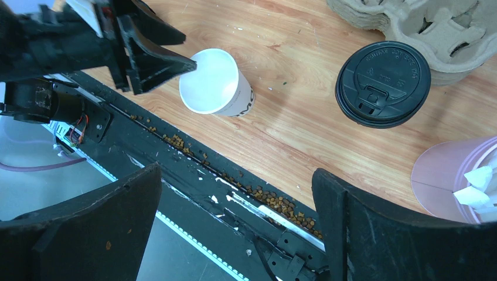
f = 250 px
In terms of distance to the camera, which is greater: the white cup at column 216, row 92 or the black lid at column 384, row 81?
The white cup.

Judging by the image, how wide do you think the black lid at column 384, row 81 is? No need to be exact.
About 0.08 m.

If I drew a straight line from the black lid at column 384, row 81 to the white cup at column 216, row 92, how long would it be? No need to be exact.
About 0.20 m.

